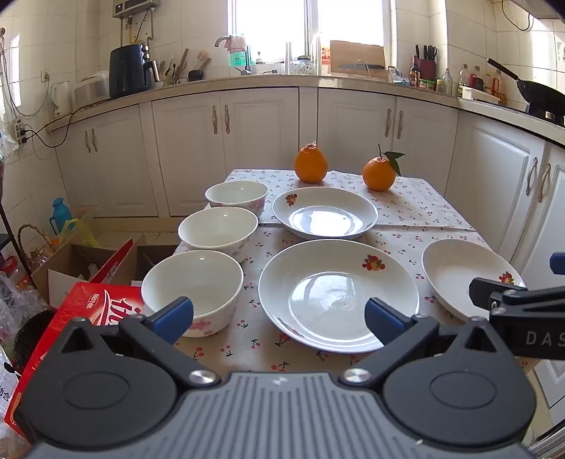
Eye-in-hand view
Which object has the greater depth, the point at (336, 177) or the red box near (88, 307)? point at (336, 177)
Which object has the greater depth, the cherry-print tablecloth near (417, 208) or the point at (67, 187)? point at (67, 187)
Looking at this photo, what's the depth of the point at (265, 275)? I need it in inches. 11.8
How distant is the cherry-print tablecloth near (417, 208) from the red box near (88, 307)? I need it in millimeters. 758
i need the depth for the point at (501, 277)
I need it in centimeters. 29.7
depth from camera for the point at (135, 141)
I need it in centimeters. 122.1
